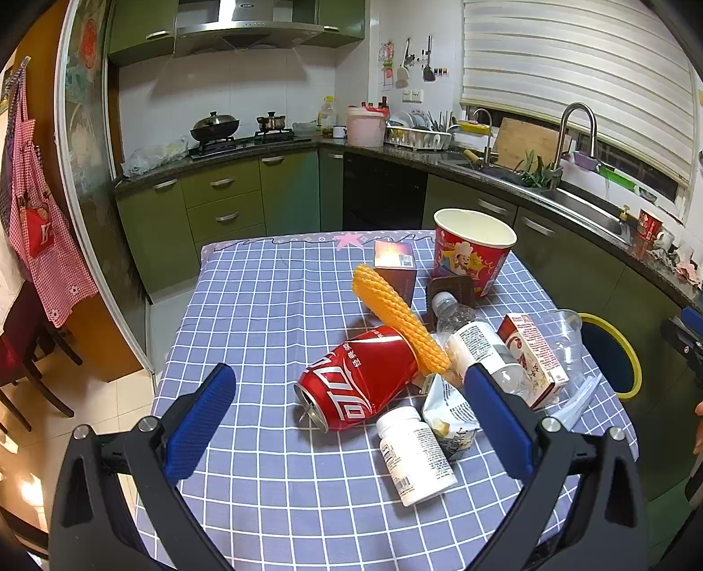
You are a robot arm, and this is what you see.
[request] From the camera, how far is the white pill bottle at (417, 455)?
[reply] 18 centimeters
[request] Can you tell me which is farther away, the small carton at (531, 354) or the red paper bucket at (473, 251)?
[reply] The red paper bucket
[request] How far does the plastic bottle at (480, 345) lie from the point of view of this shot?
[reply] 25 centimeters
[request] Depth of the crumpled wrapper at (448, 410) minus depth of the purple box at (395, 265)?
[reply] -11 centimeters
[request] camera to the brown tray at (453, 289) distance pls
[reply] 35 centimeters
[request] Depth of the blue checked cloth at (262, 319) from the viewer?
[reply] 36 centimeters
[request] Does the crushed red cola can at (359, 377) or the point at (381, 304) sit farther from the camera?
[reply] The point at (381, 304)
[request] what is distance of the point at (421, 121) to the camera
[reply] 146 centimeters
